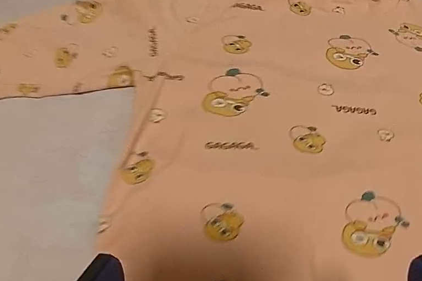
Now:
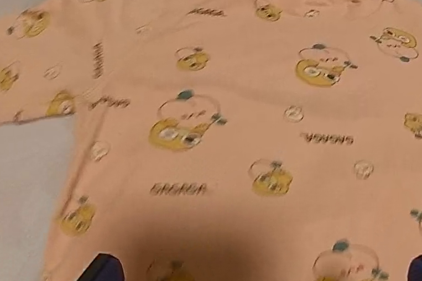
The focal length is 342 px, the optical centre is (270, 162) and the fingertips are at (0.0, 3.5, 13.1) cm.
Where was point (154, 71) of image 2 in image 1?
[204, 53]
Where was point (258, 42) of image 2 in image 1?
[292, 32]
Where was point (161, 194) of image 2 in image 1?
[214, 149]
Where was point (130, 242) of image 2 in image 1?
[185, 188]
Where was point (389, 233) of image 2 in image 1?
[409, 187]
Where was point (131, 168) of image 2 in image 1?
[187, 129]
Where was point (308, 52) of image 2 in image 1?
[336, 41]
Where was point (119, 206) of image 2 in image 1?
[176, 159]
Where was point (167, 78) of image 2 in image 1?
[216, 58]
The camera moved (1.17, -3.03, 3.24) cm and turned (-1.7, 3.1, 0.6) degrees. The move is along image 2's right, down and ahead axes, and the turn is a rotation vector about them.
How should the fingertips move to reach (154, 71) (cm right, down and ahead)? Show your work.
Match in image 1: (204, 53)
Lens distortion: large, but it mostly cancels out here
With the camera's turn undone = (204, 53) rotated by (1.7, -3.1, -0.6) degrees = (183, 41)
Disparity in y = 41 - 71 = -30 px
Pixels from centre = 41 - 162 = -121 px
Depth = (focal length * move down - pixels from centre * move ahead) / disparity = (342 * (-3.03) - (-121) * 3.24) / (-30) = (-1036.26 - (-392.04)) / (-30) = -644.22 / (-30) = 21.5 cm
Right of the camera ≈ -7.8 cm
Down from the camera ≈ -6.1 cm
Offset = (right, down, depth) - fingertips = (-7.8, -6.1, 21.5) - (0.0, 3.5, 13.1) = (-7.8, -9.6, 8.4) cm
Between the fingers? no
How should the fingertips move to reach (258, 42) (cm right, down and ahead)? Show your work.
Match in image 1: (292, 32)
Lens distortion: too large to triangulate
Estimated depth ≈ 23.2 cm
Right of the camera ≈ -0.9 cm
Down from the camera ≈ -8.5 cm
Offset = (right, down, depth) - fingertips = (-0.9, -8.5, 23.2) - (0.0, 3.5, 13.1) = (-0.9, -12.0, 10.1) cm
Between the fingers? no
